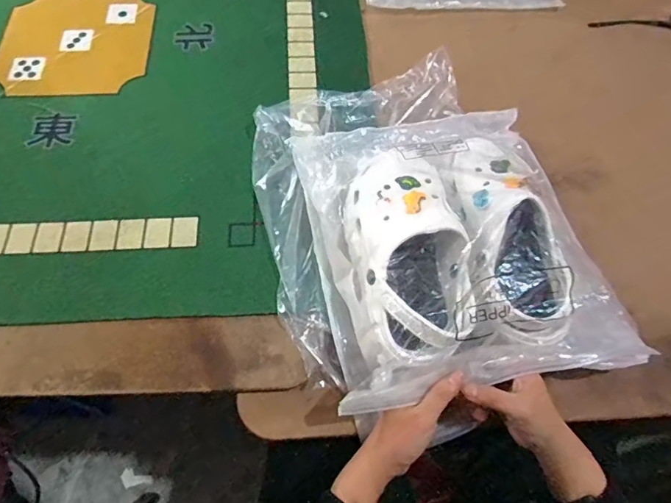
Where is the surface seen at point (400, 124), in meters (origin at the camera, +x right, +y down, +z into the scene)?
(0.085, -0.166, 0.591)

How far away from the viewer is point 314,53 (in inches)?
25.50

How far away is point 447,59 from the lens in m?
0.607

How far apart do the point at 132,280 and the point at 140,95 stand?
10.59 inches

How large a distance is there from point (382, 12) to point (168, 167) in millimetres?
403

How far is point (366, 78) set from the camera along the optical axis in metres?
0.633

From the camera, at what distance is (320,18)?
2.222 ft

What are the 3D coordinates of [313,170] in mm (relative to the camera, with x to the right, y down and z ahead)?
(-25, -90, 501)

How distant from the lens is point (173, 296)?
1.607ft

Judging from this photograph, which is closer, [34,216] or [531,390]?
[531,390]

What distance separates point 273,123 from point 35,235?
0.305 meters

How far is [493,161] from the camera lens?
1.625 feet

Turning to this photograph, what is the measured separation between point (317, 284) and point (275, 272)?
50mm

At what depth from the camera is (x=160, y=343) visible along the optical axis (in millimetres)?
468

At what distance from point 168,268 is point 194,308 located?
5.9 centimetres

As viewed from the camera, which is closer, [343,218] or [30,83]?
[343,218]

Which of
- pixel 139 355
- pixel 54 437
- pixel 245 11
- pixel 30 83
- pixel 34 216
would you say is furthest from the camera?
pixel 54 437

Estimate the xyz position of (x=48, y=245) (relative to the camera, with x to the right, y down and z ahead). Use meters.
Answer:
(-0.324, -0.007, 0.508)

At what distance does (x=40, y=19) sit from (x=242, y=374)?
60.2cm

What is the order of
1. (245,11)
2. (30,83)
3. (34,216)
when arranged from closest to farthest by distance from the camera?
(34,216) < (30,83) < (245,11)

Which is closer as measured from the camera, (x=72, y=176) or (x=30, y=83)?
(x=72, y=176)

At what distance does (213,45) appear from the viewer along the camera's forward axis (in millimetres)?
652

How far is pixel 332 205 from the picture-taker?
483 millimetres
